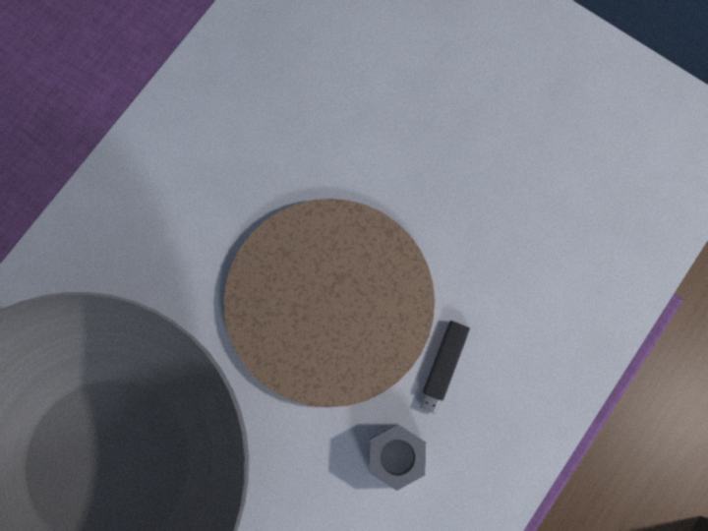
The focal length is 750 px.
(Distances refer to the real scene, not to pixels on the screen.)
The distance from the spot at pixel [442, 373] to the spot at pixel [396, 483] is 2.2 inches.
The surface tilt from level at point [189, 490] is 34°.
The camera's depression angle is 79°.
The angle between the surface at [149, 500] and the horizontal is 0°.
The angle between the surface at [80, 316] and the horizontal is 60°.
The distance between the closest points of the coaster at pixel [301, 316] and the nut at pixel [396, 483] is 0.6 inches.
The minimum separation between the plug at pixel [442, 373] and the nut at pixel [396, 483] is 0.5 inches.
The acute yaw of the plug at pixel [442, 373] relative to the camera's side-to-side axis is 68°.
